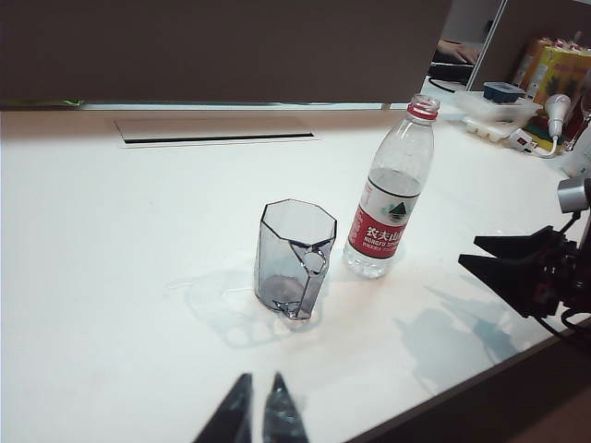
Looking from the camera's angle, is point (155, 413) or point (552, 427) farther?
point (552, 427)

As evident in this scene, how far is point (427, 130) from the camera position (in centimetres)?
45.0

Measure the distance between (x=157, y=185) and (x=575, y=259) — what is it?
0.53 m

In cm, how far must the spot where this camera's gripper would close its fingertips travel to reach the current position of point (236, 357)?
32.6

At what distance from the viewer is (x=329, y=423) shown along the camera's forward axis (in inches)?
14.47

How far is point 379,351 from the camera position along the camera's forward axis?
0.45 meters

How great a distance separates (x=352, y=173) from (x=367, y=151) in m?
0.12

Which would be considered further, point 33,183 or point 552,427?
point 552,427

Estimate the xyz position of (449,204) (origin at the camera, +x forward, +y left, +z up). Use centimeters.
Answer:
(76.4, -26.5, 3.3)

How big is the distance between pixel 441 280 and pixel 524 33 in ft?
3.23

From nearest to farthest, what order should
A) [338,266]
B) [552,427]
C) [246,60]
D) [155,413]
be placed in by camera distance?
[155,413] → [338,266] → [246,60] → [552,427]

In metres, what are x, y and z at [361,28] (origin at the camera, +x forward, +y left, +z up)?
(0.940, -0.130, 0.435)

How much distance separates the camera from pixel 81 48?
2.317ft

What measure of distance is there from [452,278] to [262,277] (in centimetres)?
28.5

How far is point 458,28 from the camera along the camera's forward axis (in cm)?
122.9

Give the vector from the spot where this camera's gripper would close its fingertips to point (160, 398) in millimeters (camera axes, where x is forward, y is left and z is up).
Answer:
(260, 111, -110)

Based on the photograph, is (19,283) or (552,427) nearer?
(19,283)

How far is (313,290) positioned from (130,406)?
18.8 centimetres

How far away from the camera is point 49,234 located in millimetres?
489

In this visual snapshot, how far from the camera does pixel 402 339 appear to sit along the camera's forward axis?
0.47m

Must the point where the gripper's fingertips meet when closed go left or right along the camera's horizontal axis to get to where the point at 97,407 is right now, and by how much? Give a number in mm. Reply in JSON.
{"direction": "left", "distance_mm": 156}

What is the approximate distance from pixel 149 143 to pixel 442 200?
1.747 ft

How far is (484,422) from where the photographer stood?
108.1 centimetres

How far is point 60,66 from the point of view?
70.8cm

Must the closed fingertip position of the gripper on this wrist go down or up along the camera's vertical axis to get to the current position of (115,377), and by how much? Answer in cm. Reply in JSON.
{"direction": "down", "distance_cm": 9.5}

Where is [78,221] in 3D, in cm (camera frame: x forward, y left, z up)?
(51.9, 27.8, 0.2)

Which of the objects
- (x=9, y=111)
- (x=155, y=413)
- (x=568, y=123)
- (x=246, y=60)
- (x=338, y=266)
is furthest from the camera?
(x=568, y=123)
